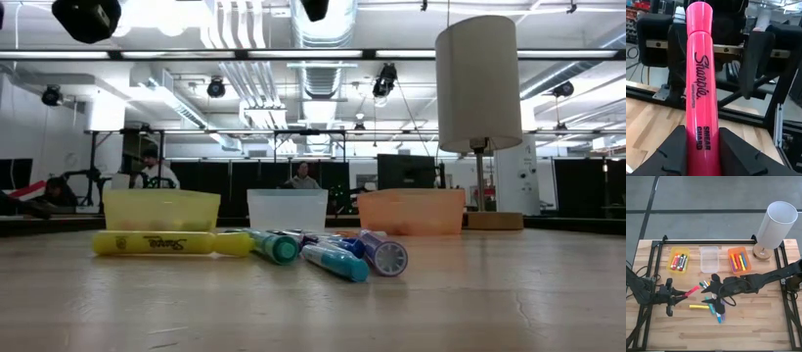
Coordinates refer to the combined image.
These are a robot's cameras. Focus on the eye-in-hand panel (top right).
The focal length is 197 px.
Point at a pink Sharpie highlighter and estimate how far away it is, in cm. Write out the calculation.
Location: (701, 82)
Edge pixels: (686, 97), (716, 97)
Size in pixels = 716 - 686 = 30 px
True size ≈ 1.5 cm
Distance from the camera = focal length × true size / size in pixels = 197 × 1.5 / 30 = 9.8 cm
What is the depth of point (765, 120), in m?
0.71
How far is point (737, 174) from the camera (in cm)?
7.7
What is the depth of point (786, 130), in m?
0.71
